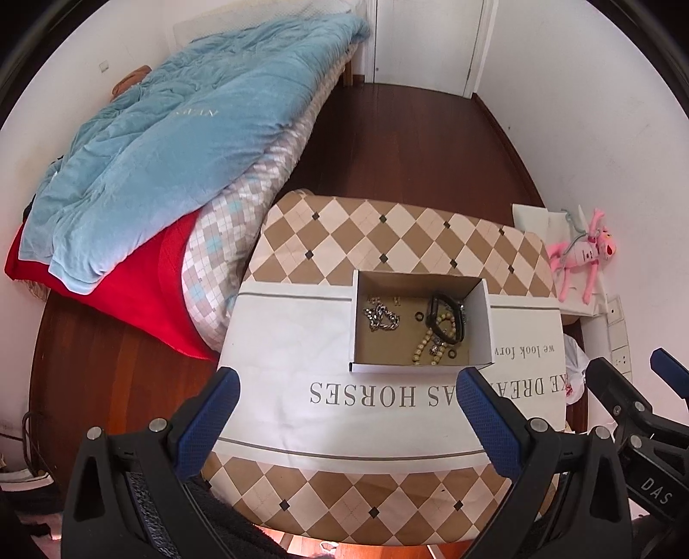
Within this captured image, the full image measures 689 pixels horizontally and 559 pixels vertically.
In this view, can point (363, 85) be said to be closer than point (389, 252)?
No

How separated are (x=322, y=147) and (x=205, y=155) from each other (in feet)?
3.452

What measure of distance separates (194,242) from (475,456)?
0.562 metres

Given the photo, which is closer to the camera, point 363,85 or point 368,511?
point 368,511

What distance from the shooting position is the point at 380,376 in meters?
0.349

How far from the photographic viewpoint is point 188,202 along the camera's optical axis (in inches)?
15.13

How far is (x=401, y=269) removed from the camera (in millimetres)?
421

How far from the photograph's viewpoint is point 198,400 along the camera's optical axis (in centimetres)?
8.0

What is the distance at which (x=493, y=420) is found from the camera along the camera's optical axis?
0.075 metres

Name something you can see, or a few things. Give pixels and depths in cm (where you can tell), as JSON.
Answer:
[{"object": "black band", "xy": [445, 320]}, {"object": "silver chain", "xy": [380, 317]}, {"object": "diamond-patterned cloth", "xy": [387, 223], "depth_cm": 46.0}, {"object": "shallow cardboard box", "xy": [354, 331], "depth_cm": 30.4}, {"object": "pink plush toy", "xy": [581, 258]}, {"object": "blue quilt", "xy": [172, 142], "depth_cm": 34.0}]

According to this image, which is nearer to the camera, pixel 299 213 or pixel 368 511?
pixel 368 511

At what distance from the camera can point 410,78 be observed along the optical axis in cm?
165.0

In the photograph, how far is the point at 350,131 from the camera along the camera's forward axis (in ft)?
4.415

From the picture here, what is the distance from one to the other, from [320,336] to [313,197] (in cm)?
27.4

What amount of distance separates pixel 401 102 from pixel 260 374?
6.644ft

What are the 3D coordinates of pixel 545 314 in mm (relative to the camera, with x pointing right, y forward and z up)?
(364, 382, -42)

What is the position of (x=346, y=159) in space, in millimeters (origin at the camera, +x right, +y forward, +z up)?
(1, 1223, 673)

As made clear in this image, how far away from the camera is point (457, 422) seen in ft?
1.040
